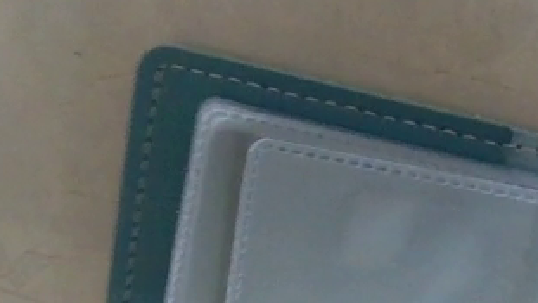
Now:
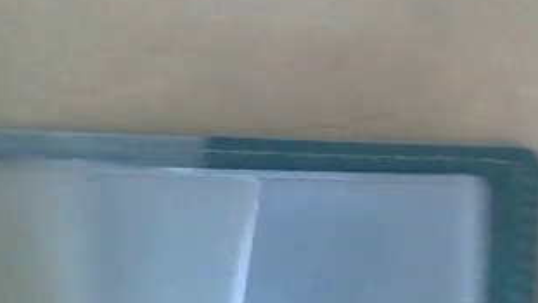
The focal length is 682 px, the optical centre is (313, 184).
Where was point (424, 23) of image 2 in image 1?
out of view
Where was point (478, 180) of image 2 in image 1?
out of view
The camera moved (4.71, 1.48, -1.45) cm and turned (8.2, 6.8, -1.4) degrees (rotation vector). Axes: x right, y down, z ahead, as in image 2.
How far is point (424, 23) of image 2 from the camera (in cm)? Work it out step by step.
Same point in image 1: out of view, so can't triangulate
Depth ≈ 11.6 cm
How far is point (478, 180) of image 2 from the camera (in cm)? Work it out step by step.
Same point in image 1: out of view, so can't triangulate
Depth ≈ 11.8 cm
